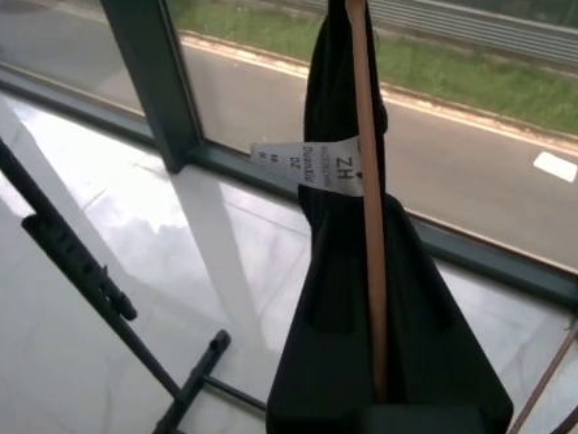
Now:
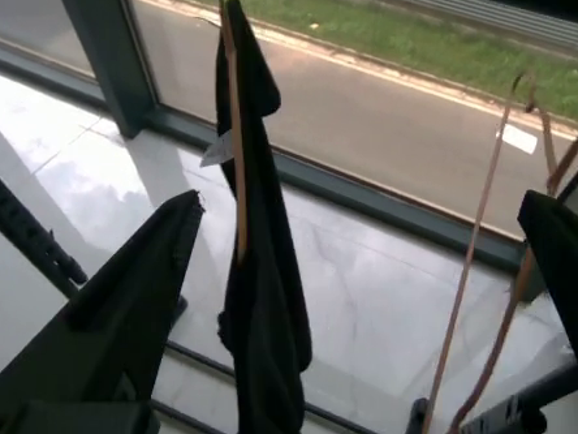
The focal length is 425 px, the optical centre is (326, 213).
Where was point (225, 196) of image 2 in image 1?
[263, 225]
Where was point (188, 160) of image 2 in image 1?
[229, 193]
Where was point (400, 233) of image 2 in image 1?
[447, 266]
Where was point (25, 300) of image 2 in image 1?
[76, 337]
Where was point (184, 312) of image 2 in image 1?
[228, 347]
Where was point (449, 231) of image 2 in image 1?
[500, 263]
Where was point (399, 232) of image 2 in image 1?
[446, 265]
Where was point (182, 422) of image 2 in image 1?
out of view
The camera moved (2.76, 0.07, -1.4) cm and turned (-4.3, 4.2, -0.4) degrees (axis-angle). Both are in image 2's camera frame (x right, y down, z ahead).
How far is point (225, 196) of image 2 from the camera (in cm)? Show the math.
Match in image 1: (263, 225)
Lens distortion: small
With the camera's turn undone = (263, 225) rotated by (4.3, -4.2, 0.4) degrees = (231, 192)
Shift in x = 231 − 225 = 6 px, too small to triangulate
Estimated depth ≈ 103.1 cm
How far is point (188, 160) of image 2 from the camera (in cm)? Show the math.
Match in image 1: (229, 193)
Lens distortion: small
With the camera's turn undone = (229, 193) rotated by (4.3, -4.2, 0.4) degrees = (195, 159)
Shift in x = 195 − 188 = 7 px, too small to triangulate
Estimated depth ≈ 109.0 cm
